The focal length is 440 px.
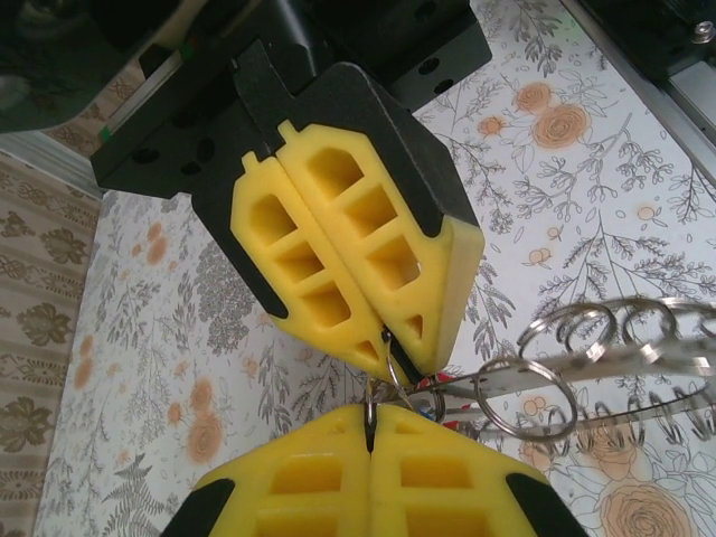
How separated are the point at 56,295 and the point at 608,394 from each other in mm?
728

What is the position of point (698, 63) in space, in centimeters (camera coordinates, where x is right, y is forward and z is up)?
(22.6, 29.0, 13.8)

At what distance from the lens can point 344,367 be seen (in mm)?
346

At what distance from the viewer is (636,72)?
1.017 ft

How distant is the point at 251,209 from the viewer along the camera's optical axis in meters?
0.100

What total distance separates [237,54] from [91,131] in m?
0.774

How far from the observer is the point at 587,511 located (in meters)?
0.228

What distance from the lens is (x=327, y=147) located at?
0.091 m

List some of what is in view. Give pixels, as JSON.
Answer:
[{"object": "thin wire ring", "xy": [369, 406]}]

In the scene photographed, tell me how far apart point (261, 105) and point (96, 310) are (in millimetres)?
624

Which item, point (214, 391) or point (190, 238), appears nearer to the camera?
point (214, 391)

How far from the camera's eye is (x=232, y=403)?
39.5 centimetres

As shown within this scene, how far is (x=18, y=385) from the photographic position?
1.846 ft

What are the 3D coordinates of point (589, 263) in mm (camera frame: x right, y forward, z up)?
(145, 277, 4)

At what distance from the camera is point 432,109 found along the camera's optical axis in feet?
1.329

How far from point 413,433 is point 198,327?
431 mm

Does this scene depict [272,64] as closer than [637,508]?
Yes

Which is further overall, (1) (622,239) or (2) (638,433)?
(1) (622,239)
